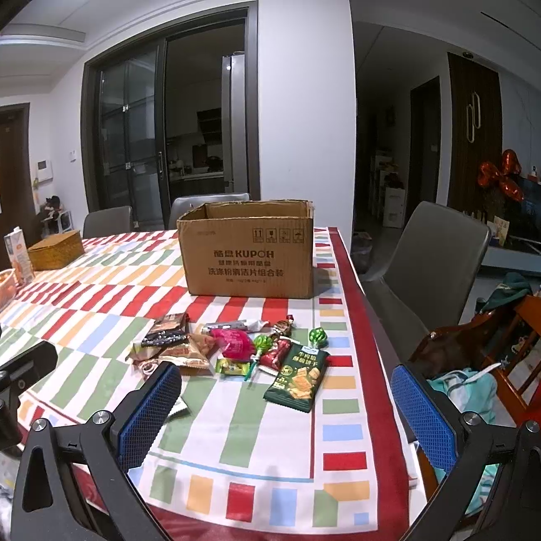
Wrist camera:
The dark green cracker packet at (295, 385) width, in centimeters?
4.9 centimeters.
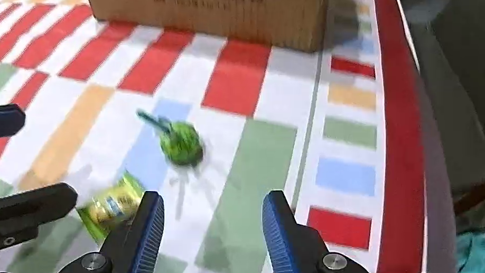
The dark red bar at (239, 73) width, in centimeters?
4.2 centimeters.
